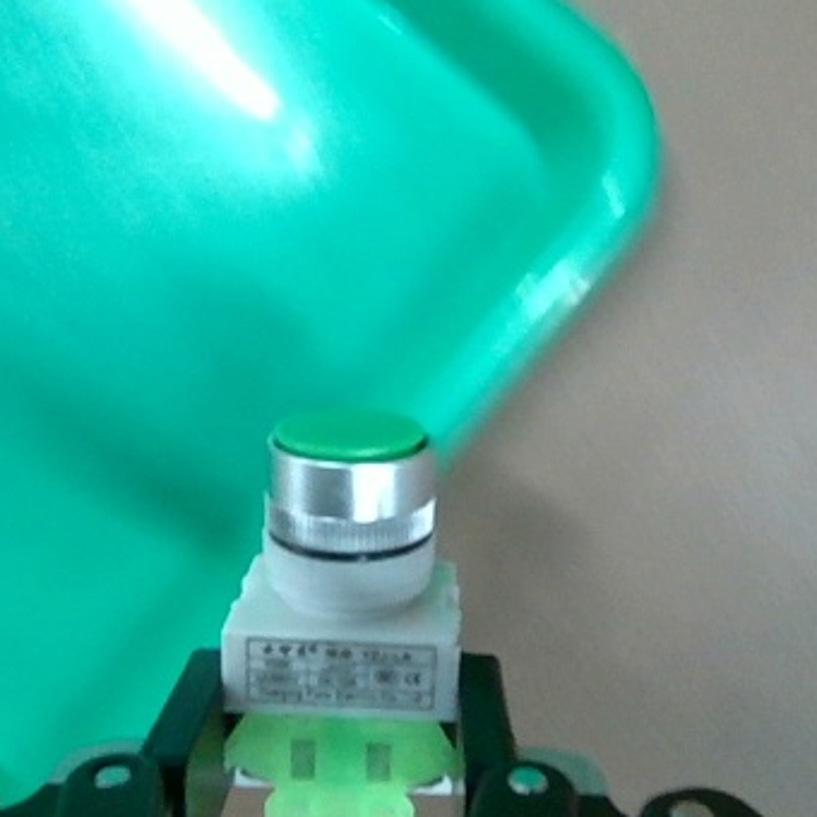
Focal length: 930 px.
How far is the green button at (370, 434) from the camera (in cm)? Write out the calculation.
Real size ≈ 2.4 cm
Edges: (275, 434), (426, 434)
Size in the image = 426 − 275 = 151 px
Depth = focal length × real size / size in the image = 930 × 2.4 / 151 = 14.8 cm
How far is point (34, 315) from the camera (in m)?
0.23
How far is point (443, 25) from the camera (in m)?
0.21
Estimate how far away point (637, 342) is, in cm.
21.9
